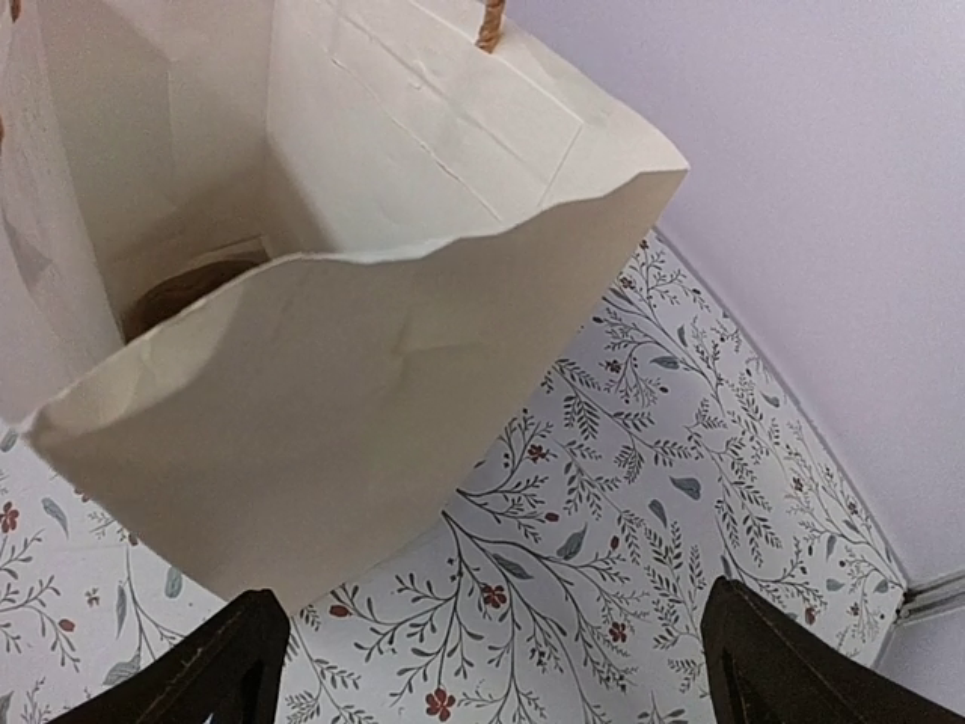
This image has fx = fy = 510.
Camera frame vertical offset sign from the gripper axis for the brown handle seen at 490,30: up
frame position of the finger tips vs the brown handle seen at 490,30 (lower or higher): lower
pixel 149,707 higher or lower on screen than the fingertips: lower
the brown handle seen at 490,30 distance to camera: 0.111 m
